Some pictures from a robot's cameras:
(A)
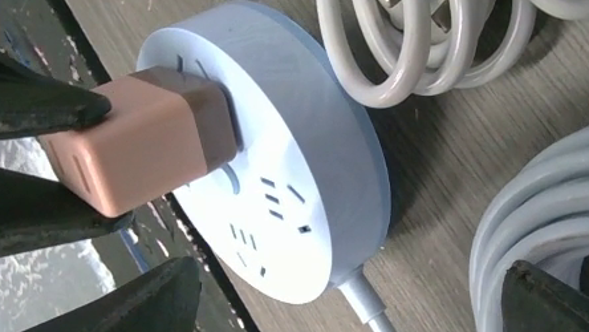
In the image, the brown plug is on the left.
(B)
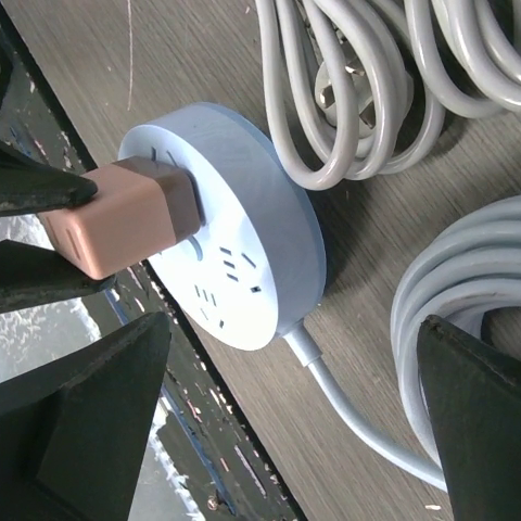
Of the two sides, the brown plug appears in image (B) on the left.
